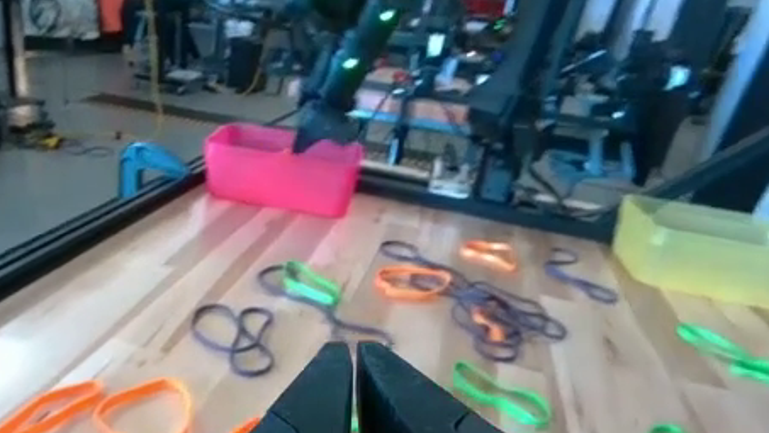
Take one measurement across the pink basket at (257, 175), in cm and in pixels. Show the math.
Real span: about 17.6 cm
Opposite edges: (205, 155), (355, 182)
Span in the image = sqrt((355 - 205)^2 + (182 - 155)^2) = 152 px
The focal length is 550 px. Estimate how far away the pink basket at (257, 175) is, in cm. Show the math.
Depth = focal length * real span / span in the image = 550 * 17.6 / 152 = 63.7 cm
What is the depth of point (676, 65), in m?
2.112
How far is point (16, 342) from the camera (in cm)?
36.1
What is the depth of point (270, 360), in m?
0.379
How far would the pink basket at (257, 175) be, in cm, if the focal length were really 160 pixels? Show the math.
Depth = focal length * real span / span in the image = 160 * 17.6 / 152 = 18.5 cm
